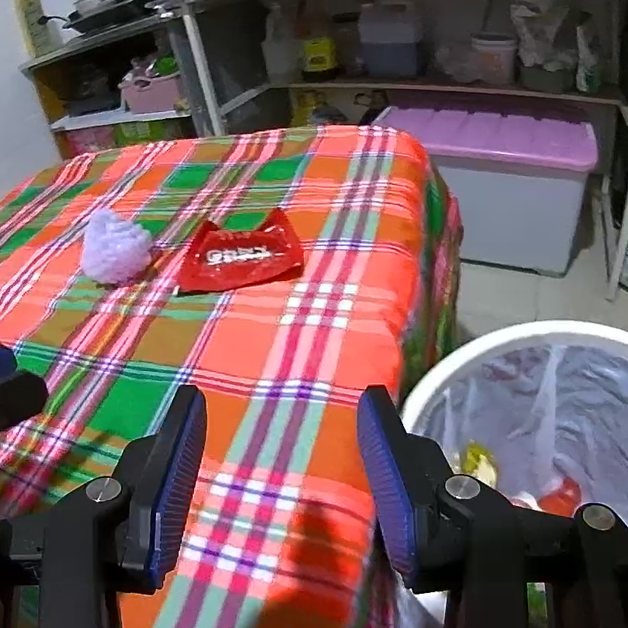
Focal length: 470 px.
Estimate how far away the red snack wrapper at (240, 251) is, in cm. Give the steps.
True size ≈ 9.3 cm
Endpoints: (184, 260), (301, 243)
Apparent size = √((301 - 184)² + (260 - 243)²) = 118 px
Depth = focal length · true size / apparent size = 470 · 9.3 / 118 = 37.0 cm
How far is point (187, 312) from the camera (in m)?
0.323
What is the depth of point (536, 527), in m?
0.068
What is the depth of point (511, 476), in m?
0.367
